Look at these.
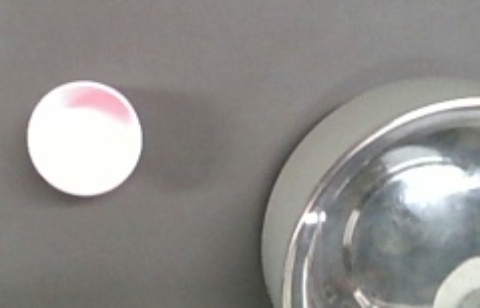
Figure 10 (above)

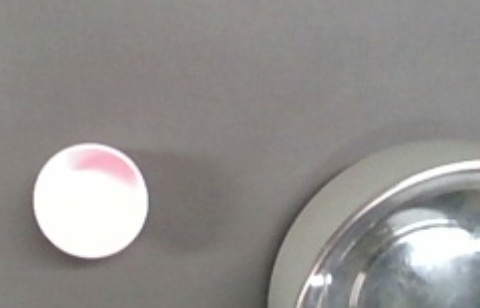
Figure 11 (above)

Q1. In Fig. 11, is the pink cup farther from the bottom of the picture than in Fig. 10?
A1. no

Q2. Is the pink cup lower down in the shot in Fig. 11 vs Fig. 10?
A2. yes

